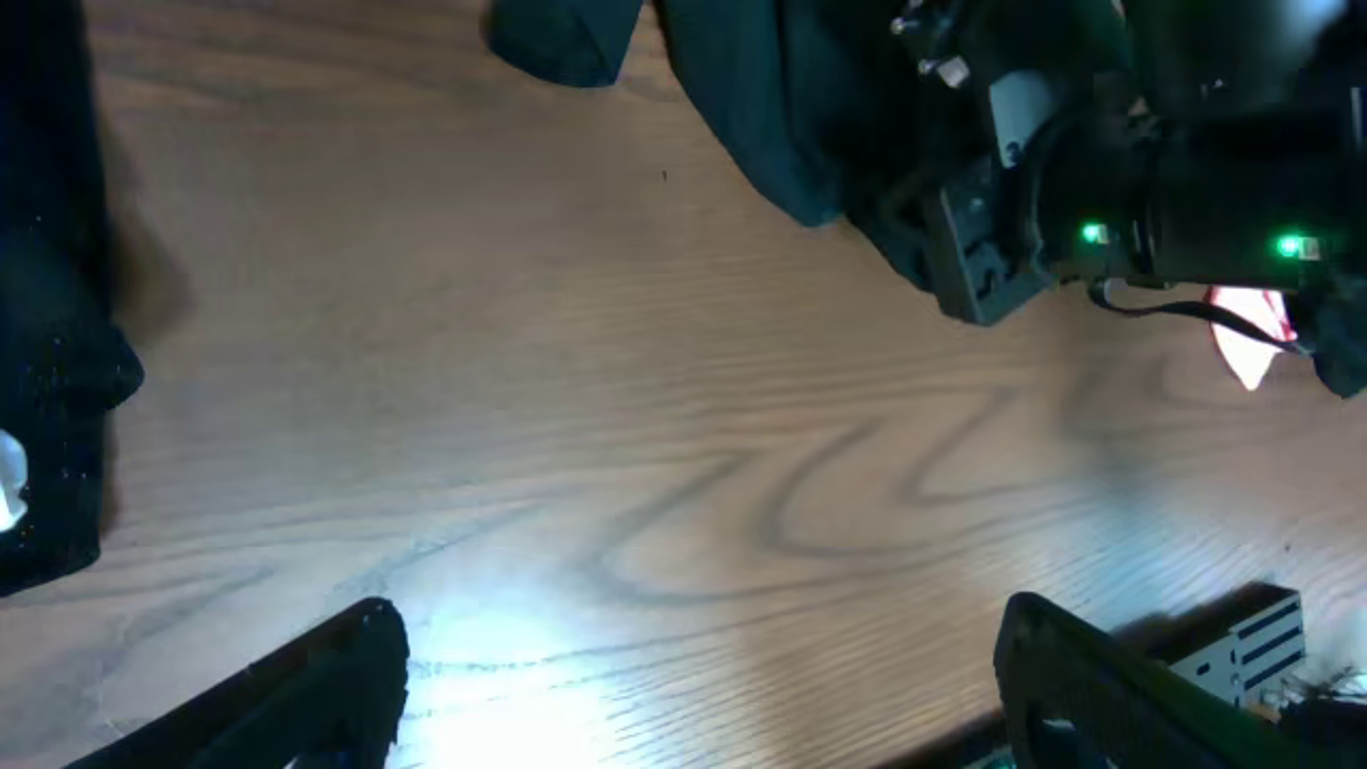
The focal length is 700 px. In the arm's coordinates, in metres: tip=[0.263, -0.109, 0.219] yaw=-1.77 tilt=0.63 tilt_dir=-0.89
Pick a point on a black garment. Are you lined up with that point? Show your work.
Black garment: at (69, 362)
Going straight down, the gripper lands at: (463, 468)
Gap right in the picture: about -0.117 m
Gap up in the picture: about 0.041 m
Picture right, in the arm's axes = (cos(yaw), sin(yaw)) = (cos(-1.77), sin(-1.77)) = (-0.198, -0.980)
Picture up, in the arm's axes = (-sin(yaw), cos(yaw)) = (0.980, -0.198)
Move = gap right * picture right + gap up * picture up = -0.117 * (-0.198, -0.980) + 0.041 * (0.980, -0.198) = (0.063, 0.107) m
Goal = tip + move = (0.263, -0.109) + (0.063, 0.107) = (0.326, -0.002) m
Length of the move = sqrt(0.063^2 + 0.107^2) = 0.124 m
Lined up (within 0.02 m)? 0.124 >= 0.02, so no
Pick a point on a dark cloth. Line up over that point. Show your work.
Dark cloth: at (795, 71)
Going straight down, the gripper lands at: (463, 468)
Gap right in the picture: about 0.155 m
Gap up in the picture: about 0.199 m
Picture right, in the arm's axes = (cos(yaw), sin(yaw)) = (cos(-1.77), sin(-1.77)) = (-0.198, -0.980)
Picture up, in the arm's axes = (-sin(yaw), cos(yaw)) = (0.980, -0.198)
Move = gap right * picture right + gap up * picture up = 0.155 * (-0.198, -0.980) + 0.199 * (0.980, -0.198) = (0.164, -0.191) m
Goal = tip + move = (0.263, -0.109) + (0.164, -0.191) = (0.427, -0.300) m
Length of the move = sqrt(0.164^2 + (-0.191)^2) = 0.252 m
Lined up to begin with (within 0.02 m)? 0.252 >= 0.02, so no
